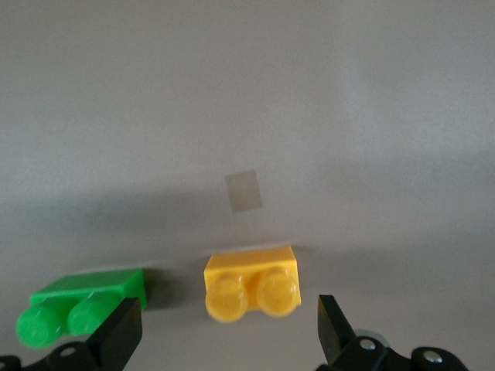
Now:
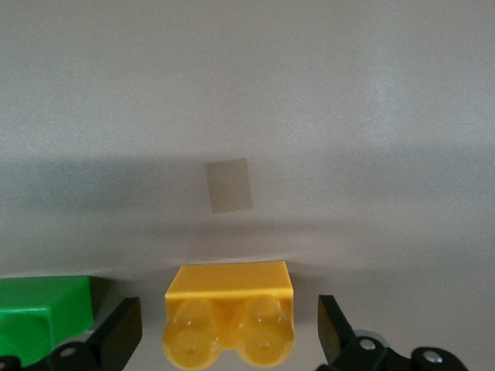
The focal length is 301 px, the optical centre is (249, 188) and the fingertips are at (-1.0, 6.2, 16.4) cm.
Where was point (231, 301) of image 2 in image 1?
[251, 273]
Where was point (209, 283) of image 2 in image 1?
[234, 262]
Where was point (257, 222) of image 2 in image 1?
[266, 217]
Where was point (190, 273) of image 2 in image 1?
[219, 258]
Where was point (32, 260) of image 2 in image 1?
[100, 259]
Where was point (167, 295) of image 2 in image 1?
[205, 272]
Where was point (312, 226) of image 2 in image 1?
[309, 217]
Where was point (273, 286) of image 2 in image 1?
[281, 259]
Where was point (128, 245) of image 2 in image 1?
[170, 242]
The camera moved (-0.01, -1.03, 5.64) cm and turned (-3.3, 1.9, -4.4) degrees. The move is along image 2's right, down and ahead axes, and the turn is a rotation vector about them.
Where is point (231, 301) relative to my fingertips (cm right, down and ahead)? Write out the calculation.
In image 1: (251, 273)
Lens distortion: small
With the camera's turn undone = (251, 273) rotated by (3.3, -1.9, 4.4) degrees = (235, 254)
Shift in y = 254 - 301 = -47 px
Pixels from centre = 254 - 188 = 66 px
Depth = (focal length × move down - pixels from centre × move ahead) / shift = (301 × (-1.03) - 66 × 5.64) / (-47) = (-310.03 - 372.24) / (-47) = -682.27 / (-47) = 14.5 cm
Right of the camera = (x - centre x) × depth / focal length = (231 - 249) × 14.5 / 301 = -0.9 cm
Down from the camera = (y - centre y) × depth / focal length = (301 - 188) × 14.5 / 301 = 5.4 cm
From the fingertips = (right, down, depth) - fingertips = (-0.9, 5.4, 14.5) - (-1.0, 6.2, 16.4) = (0.1, -0.8, -1.9) cm
Is that point where the fingertips would close? yes
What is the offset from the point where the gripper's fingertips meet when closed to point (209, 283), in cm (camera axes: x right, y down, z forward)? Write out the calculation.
In image 1: (234, 262)
Lens distortion: small
With the camera's turn undone = (234, 262) rotated by (3.3, -1.9, 4.4) degrees = (219, 242)
Shift in y = 242 - 283 = -41 px
Pixels from centre = 242 - 188 = 54 px
Depth = (focal length × move down - pixels from centre × move ahead) / shift = (301 × (-1.03) - 54 × 5.64) / (-41) = (-310.03 - 304.56) / (-41) = -614.59 / (-41) = 15.0 cm
Right of the camera = (x - centre x) × depth / focal length = (209 - 249) × 15.0 / 301 = -2.0 cm
Down from the camera = (y - centre y) × depth / focal length = (283 - 188) × 15.0 / 301 = 4.7 cm
From the fingertips = (right, down, depth) - fingertips = (-2.0, 4.7, 15.0) - (-1.0, 6.2, 16.4) = (-1.0, -1.5, -1.4) cm
Is that point where the fingertips would close? maybe
